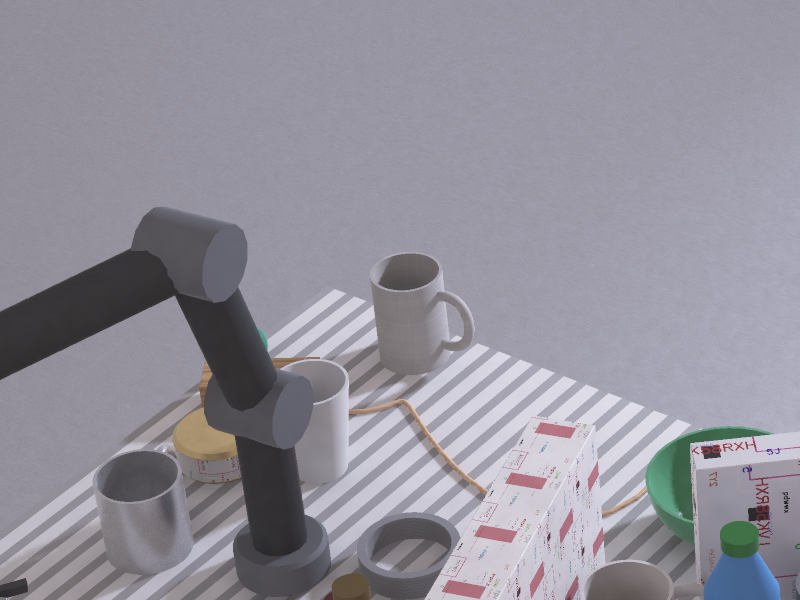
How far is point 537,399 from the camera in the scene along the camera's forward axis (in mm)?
2726

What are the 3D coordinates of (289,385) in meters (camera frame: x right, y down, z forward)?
(-0.093, 0.072, 2.418)

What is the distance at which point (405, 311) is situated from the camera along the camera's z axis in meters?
2.737

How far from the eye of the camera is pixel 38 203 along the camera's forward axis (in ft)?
14.732

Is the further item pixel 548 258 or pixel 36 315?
pixel 548 258

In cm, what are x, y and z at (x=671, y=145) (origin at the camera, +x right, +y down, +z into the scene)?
(42.1, -23.9, 445.1)

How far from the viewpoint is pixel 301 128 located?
15.104ft

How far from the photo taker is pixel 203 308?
2.317 meters

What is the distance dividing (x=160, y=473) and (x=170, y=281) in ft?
1.164

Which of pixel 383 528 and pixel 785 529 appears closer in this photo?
pixel 785 529

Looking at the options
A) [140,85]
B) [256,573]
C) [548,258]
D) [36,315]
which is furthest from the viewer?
[140,85]

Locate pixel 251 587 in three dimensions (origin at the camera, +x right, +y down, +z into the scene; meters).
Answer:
(-0.130, 0.252, 2.521)

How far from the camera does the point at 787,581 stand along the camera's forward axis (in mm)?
2389

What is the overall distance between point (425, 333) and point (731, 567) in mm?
598

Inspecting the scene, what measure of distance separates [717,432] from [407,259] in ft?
1.263

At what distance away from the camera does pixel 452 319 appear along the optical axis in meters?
4.115

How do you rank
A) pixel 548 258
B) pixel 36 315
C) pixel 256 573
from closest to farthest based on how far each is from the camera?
pixel 36 315 → pixel 256 573 → pixel 548 258

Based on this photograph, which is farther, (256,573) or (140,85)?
(140,85)

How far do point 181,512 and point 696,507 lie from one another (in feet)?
1.582

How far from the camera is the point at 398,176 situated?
175.33 inches

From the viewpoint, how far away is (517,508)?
2.289m

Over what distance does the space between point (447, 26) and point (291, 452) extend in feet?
8.035

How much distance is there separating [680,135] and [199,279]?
2.299 meters
